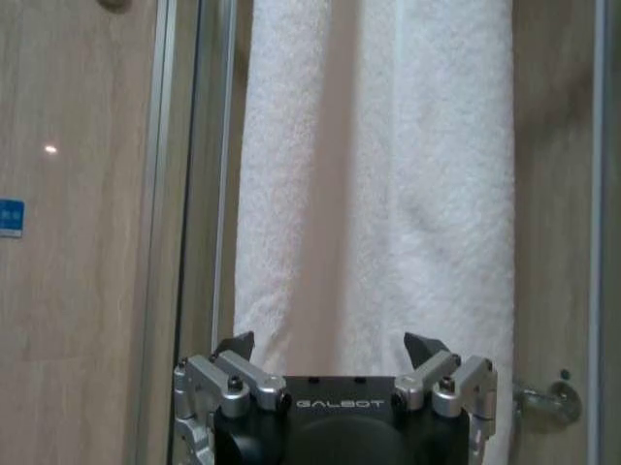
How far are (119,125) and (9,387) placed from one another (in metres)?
0.486

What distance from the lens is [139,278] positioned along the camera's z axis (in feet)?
2.542

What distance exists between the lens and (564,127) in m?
0.792

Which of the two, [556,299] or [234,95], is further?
[556,299]

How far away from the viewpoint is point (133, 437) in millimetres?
744

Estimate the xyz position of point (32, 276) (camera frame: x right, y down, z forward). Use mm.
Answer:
(-617, 67, 680)

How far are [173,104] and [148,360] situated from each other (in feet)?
1.594

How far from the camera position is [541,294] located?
811 millimetres

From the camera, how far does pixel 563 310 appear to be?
772mm

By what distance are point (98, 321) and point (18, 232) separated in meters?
0.211

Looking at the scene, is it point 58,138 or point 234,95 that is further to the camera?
point 58,138

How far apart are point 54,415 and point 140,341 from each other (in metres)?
0.200

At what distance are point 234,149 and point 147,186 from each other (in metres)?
0.433

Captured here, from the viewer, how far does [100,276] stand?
74.7cm

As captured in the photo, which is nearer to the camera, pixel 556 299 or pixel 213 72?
pixel 213 72

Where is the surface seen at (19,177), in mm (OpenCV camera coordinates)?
(-637, -94, 674)

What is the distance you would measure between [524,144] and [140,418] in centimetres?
112.1

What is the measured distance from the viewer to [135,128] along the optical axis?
0.795m

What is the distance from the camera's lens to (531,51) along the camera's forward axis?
0.859 meters

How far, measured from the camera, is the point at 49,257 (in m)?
0.698

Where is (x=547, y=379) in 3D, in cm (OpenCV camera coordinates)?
(58.4, 27.1, 79.0)
